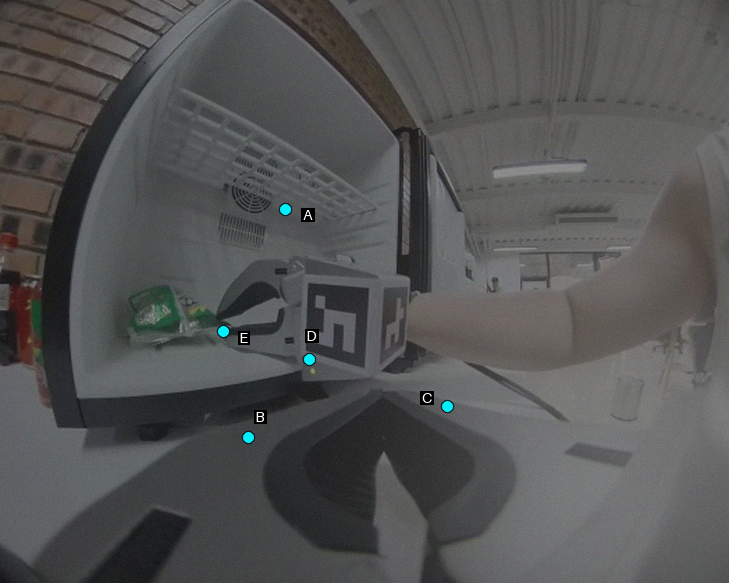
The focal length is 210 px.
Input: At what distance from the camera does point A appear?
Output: 381 millimetres
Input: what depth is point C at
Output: 68 millimetres
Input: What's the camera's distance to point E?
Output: 208 millimetres
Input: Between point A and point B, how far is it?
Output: 405 millimetres
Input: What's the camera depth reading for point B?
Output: 48 millimetres
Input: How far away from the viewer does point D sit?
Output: 152 millimetres
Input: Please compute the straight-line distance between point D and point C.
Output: 110 millimetres
